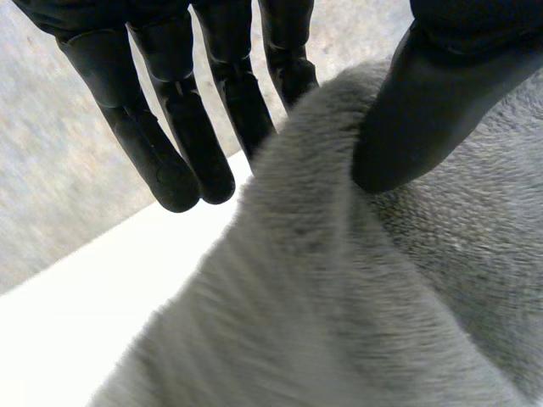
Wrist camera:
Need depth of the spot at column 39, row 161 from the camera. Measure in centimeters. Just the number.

53.1

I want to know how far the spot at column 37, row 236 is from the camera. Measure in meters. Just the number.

0.554

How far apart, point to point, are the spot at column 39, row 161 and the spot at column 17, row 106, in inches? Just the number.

3.4

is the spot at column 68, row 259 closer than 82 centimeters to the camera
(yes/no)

Yes

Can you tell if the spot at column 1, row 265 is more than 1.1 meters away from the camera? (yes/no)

No

